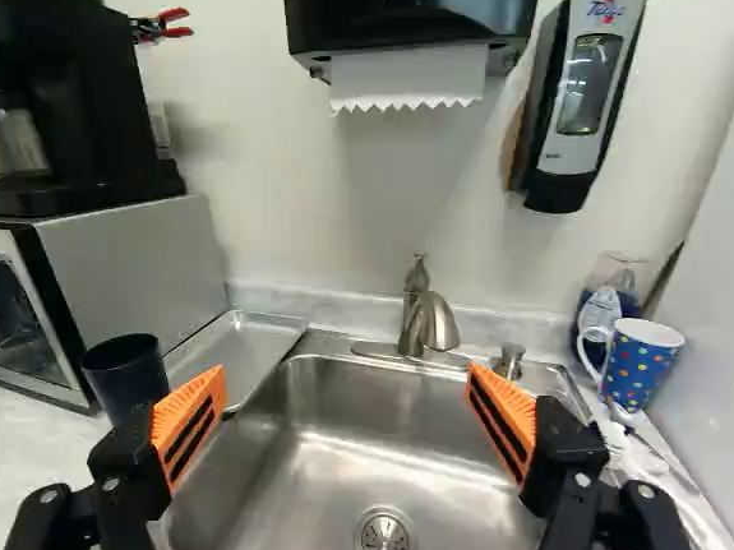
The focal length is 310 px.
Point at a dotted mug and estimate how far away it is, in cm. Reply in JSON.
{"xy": [642, 347], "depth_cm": 45.8}
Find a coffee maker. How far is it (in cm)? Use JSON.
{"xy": [38, 130], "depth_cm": 48.7}
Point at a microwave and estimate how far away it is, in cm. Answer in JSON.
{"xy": [27, 294], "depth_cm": 40.6}
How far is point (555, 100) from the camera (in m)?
0.436
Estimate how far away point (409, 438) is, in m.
0.664
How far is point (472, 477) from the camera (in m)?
0.614
